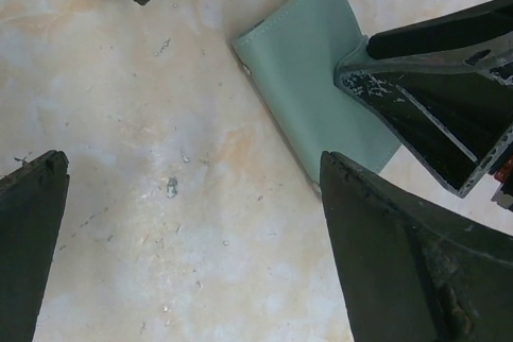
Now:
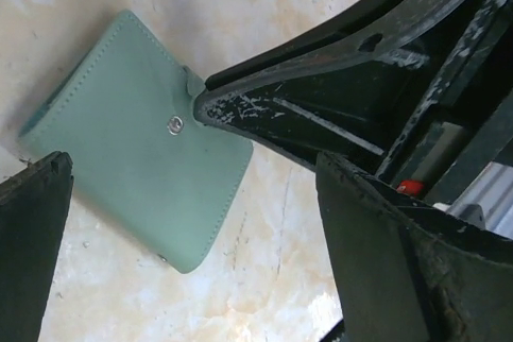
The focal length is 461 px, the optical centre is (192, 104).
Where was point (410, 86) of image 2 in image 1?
moved
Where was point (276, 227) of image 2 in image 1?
hidden
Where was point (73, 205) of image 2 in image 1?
[219, 205]
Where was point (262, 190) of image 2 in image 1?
hidden
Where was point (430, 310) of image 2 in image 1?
on the gripper
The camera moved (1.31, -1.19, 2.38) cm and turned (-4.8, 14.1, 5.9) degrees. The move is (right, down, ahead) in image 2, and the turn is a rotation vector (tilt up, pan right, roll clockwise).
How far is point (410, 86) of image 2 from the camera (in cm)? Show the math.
Match in image 1: it moved, so can't triangulate
Depth: about 16.3 cm
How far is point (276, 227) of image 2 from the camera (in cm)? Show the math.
Match in image 1: hidden, so can't triangulate
Depth: about 28.2 cm
